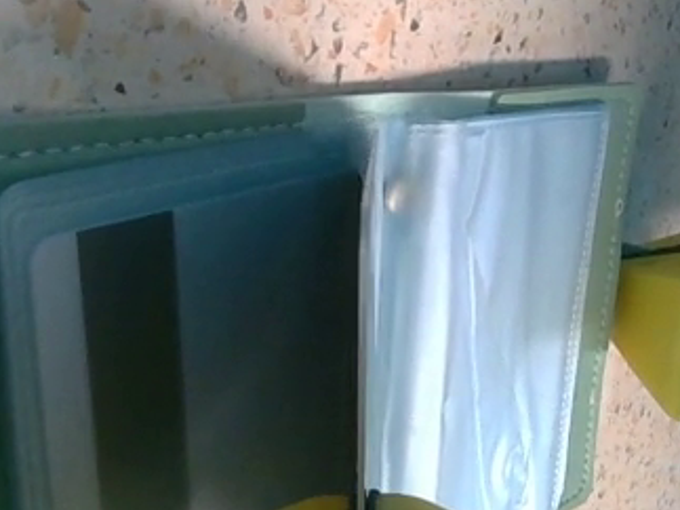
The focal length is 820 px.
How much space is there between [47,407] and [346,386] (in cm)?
5.3

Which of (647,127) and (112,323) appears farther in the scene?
(647,127)

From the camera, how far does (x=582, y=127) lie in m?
0.165

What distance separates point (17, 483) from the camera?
0.090m

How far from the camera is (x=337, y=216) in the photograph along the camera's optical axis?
0.122 metres

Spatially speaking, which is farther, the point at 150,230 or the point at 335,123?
the point at 335,123

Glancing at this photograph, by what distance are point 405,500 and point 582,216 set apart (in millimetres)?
102

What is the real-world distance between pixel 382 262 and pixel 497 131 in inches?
1.30

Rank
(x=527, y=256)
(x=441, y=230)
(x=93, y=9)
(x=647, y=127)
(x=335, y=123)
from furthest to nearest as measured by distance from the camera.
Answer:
(x=647, y=127) > (x=527, y=256) > (x=441, y=230) > (x=335, y=123) > (x=93, y=9)

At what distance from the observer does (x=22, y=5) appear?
0.273 feet

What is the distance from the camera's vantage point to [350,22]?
0.395 ft

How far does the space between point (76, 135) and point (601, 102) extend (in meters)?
0.121

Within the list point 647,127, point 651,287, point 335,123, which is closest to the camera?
point 335,123

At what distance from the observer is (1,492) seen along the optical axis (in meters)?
0.091

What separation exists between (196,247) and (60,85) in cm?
2.6

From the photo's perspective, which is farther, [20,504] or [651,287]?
[651,287]

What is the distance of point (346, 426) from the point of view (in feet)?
0.438

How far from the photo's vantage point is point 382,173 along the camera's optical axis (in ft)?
0.411

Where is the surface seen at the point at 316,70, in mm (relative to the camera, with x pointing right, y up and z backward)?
(-3, 26, -117)

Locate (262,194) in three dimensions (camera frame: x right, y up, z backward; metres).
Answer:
(-0.010, 0.008, -0.109)

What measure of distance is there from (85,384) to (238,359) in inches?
0.94

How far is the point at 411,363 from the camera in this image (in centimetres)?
14.2

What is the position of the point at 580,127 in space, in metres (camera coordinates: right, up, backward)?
(0.049, 0.026, -0.165)
